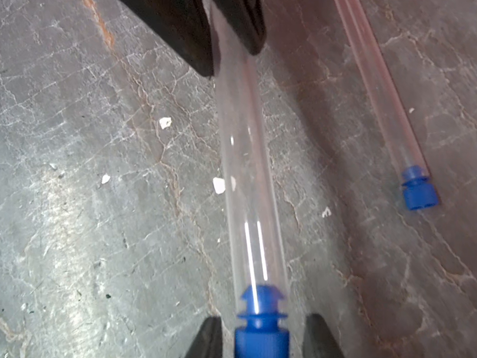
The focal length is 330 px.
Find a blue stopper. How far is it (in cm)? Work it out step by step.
Position in the image: (261, 339)
Edge pixels: (235, 333), (289, 333)
Size in the image = 289 - 235 = 54 px
Physical size ≈ 1.5 cm
Depth = focal length × physical size / size in the image = 330 × 1.5 / 54 = 9.2 cm
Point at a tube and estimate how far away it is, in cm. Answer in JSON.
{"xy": [420, 197], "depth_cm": 17.1}
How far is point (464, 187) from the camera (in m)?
0.187
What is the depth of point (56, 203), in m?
0.180
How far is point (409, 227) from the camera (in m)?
0.180
